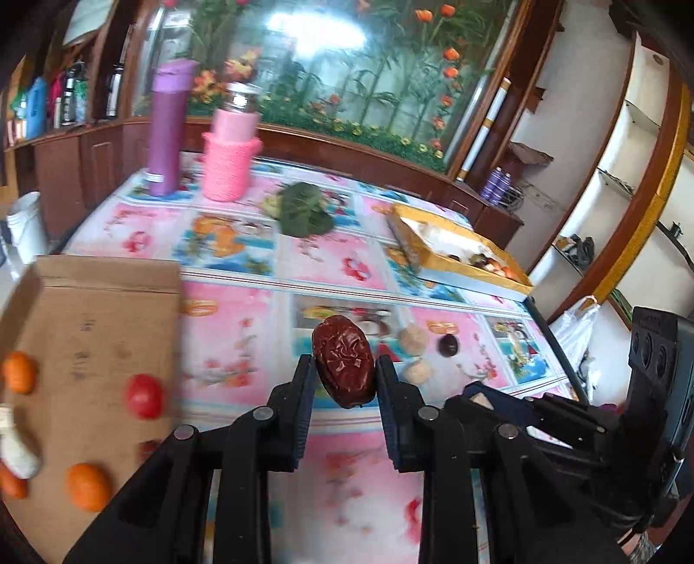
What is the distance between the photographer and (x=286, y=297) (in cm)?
27.5

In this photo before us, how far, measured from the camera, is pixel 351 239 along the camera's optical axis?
0.411 meters

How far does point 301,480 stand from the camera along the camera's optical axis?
15.1cm

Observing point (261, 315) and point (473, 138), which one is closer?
point (261, 315)

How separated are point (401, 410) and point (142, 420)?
0.586 ft

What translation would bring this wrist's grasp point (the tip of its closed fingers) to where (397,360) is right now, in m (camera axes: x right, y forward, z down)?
(0.053, 0.132, 0.035)

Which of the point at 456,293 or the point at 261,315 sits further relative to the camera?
the point at 456,293

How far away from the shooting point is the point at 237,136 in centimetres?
31.1

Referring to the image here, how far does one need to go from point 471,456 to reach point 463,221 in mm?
675

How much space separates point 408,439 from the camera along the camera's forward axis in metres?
0.071

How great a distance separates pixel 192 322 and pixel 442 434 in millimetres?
224

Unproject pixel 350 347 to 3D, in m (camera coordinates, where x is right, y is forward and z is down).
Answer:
(0.002, 0.122, 0.025)

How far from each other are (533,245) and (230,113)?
1751mm

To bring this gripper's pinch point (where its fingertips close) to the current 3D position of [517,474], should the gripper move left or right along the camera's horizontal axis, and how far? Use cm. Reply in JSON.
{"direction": "right", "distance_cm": 4.5}

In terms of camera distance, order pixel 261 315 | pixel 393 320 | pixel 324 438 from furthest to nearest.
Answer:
pixel 393 320 > pixel 261 315 > pixel 324 438

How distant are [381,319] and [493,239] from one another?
155.8cm

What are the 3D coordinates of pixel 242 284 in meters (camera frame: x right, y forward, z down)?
(-0.109, 0.266, -0.008)

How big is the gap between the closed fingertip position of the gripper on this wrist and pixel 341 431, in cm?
9.5

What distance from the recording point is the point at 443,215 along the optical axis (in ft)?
1.990

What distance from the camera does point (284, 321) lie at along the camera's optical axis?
25.1cm

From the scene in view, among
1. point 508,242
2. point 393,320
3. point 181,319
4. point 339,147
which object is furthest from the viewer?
point 508,242

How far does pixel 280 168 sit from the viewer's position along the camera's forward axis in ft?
1.653

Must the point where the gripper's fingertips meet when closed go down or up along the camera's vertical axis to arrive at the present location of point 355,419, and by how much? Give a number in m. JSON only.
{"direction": "down", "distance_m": 0.069}

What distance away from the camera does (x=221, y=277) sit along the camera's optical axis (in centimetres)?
26.3

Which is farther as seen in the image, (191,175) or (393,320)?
(191,175)

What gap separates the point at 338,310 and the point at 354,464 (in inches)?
6.30

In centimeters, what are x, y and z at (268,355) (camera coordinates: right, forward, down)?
(-6.7, 21.9, 5.5)
